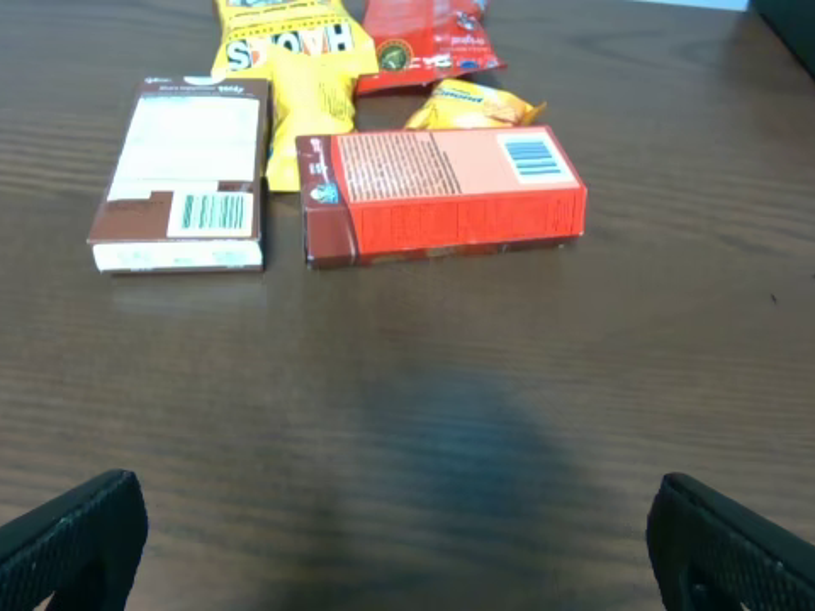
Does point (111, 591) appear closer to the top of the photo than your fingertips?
no
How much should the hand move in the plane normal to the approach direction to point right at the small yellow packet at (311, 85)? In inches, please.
left 1.9; up 1.8
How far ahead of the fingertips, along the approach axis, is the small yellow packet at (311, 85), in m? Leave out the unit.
0.280
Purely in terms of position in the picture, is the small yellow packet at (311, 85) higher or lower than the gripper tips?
higher
